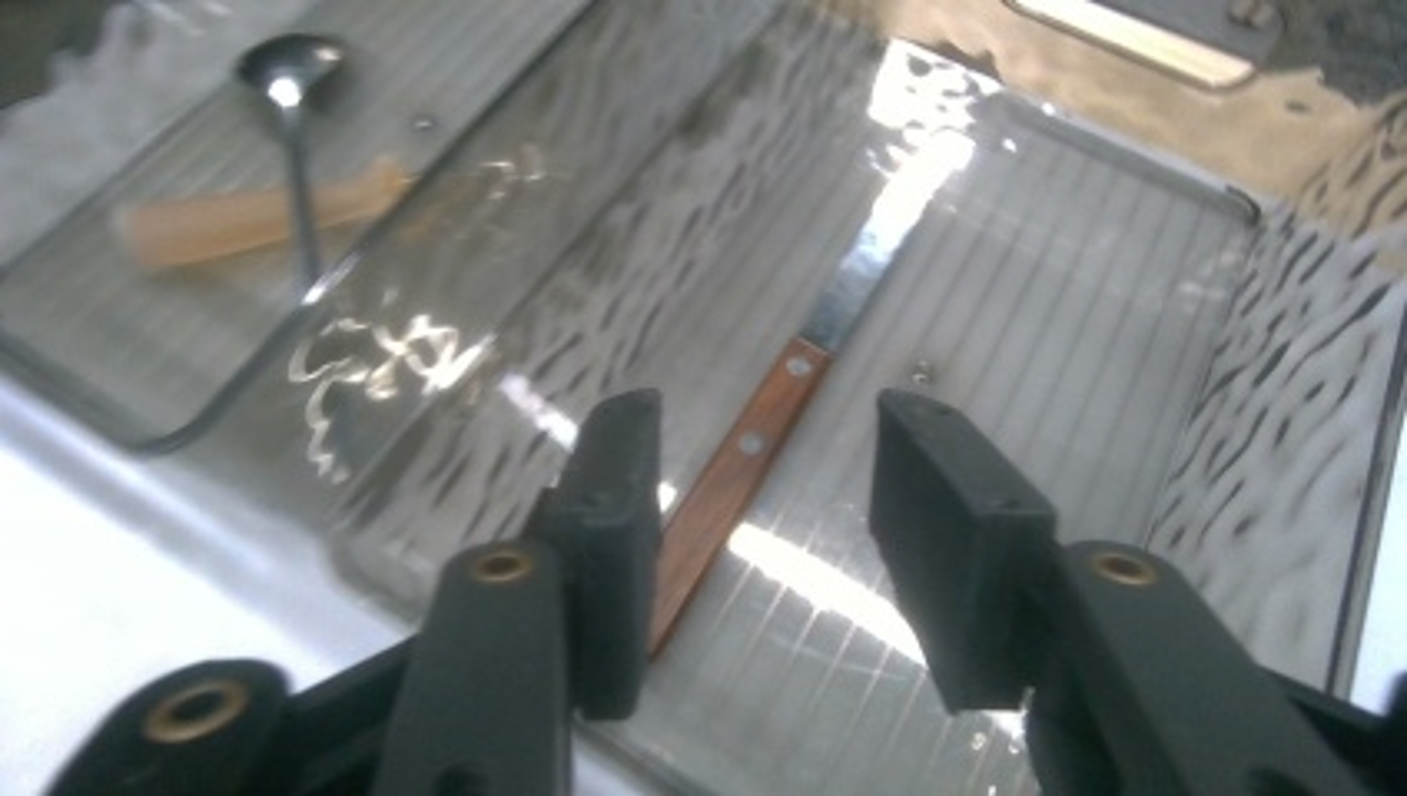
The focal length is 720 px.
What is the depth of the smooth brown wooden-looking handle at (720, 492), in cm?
19.0
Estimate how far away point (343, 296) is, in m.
0.141
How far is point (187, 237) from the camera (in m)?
0.212
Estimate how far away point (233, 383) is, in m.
0.128
